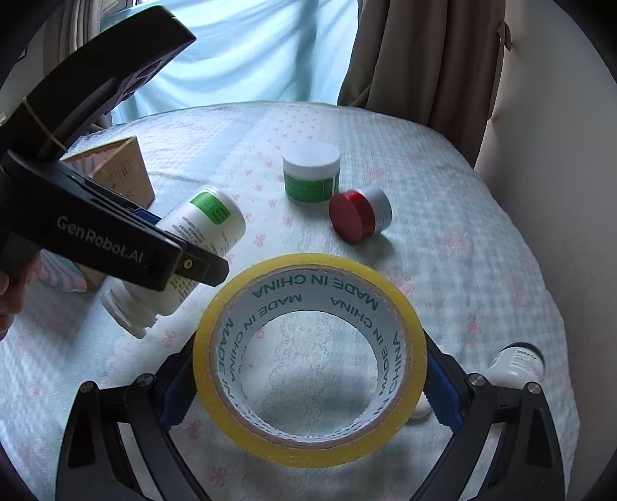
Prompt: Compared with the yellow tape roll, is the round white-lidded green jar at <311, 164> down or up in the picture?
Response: up

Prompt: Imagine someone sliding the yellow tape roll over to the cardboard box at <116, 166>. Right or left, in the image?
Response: left

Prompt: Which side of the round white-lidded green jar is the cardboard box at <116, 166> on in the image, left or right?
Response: left

